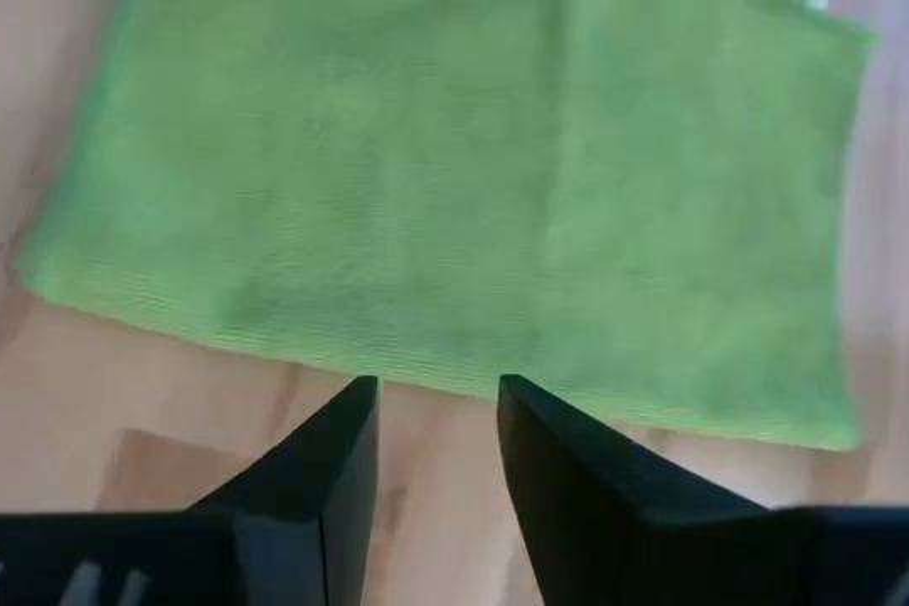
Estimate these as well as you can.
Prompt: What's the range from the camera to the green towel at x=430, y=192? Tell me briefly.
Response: Looks like 170 mm.

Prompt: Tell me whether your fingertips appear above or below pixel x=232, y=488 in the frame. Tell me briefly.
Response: The fingertips appear above pixel x=232, y=488 in the frame.

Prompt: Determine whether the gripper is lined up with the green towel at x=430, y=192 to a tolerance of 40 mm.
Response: yes

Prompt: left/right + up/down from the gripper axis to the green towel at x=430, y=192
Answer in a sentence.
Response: You'd move 3 mm to the right and 29 mm up.

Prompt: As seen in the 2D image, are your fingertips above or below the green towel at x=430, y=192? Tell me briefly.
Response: In the 2D image, the fingertips are below the green towel at x=430, y=192.

